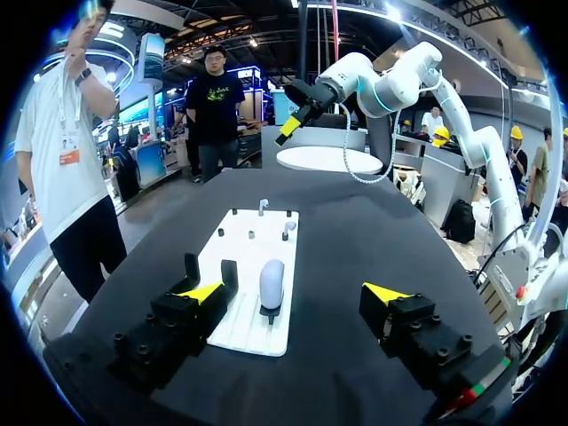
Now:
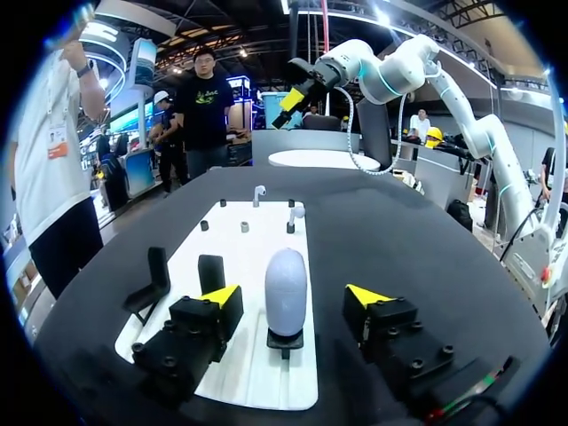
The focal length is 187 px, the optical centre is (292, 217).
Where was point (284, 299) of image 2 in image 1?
[269, 289]
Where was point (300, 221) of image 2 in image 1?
[292, 232]
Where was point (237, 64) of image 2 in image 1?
[247, 53]
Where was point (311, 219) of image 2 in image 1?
[305, 226]
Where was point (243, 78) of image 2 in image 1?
[254, 68]
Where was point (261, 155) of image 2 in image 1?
[269, 153]
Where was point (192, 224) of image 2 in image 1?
[210, 231]
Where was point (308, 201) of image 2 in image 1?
[304, 209]
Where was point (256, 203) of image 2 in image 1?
[261, 213]
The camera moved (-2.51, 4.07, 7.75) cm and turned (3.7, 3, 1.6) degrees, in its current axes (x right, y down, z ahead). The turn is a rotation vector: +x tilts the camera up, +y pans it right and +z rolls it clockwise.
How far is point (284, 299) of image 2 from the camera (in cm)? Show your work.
In image 1: (269, 289)
Lens distortion: too large to triangulate
Estimated depth ≈ 9.0 cm
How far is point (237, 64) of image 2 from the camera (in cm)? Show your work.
In image 1: (247, 53)
Lens distortion: too large to triangulate
Estimated depth ≈ 449.1 cm
